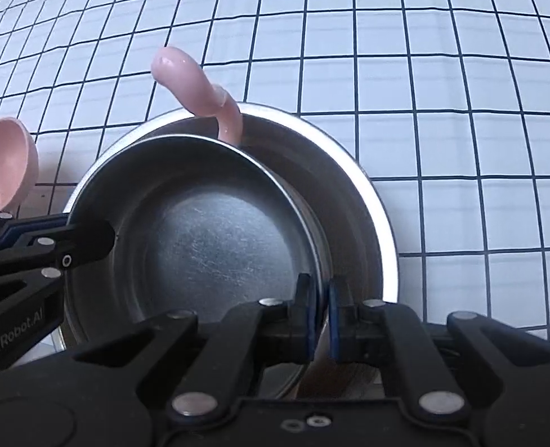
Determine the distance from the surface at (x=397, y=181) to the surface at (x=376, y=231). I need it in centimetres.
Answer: about 8.7cm
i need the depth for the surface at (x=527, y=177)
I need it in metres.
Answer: about 0.230m
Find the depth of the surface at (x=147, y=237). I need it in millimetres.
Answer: about 197mm
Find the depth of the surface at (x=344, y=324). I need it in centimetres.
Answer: about 10.2cm
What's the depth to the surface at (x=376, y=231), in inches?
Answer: about 6.8in
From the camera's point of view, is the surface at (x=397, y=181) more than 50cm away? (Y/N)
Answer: N
